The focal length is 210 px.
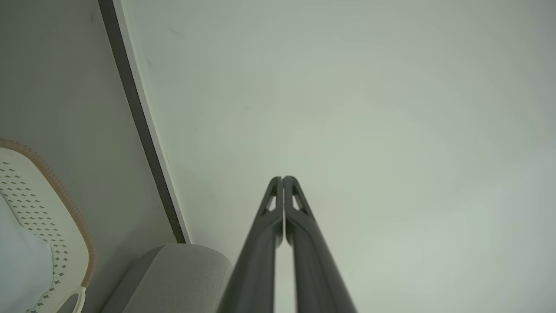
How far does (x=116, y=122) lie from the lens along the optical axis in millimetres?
619

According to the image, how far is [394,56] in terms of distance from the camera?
1.861 feet

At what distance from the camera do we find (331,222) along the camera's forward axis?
2.893ft

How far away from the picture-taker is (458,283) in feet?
3.452

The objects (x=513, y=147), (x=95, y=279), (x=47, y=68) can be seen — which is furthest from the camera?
(x=513, y=147)

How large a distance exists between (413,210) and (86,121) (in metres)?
1.102

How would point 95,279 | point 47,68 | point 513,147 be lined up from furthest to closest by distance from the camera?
point 513,147, point 95,279, point 47,68

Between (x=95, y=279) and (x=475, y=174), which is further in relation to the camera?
(x=475, y=174)

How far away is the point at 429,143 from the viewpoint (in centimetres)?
68.4

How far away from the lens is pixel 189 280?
0.592 metres

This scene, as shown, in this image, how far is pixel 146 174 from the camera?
767 mm

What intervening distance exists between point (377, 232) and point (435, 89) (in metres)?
0.583

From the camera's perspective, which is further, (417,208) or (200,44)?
(417,208)

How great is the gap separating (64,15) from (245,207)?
2.455ft

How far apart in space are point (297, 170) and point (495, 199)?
772 mm

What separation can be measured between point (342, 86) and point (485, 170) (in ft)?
1.982

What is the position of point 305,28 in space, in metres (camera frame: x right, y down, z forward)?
(0.071, -0.361, 0.546)

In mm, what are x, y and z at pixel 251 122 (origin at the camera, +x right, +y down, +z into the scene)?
(-85, -142, 683)

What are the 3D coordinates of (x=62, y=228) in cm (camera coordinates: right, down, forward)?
(-38.2, 11.1, 35.7)

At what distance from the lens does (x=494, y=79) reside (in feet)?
1.882

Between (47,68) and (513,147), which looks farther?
(513,147)

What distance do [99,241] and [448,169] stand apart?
1123 millimetres

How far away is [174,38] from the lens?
568 mm
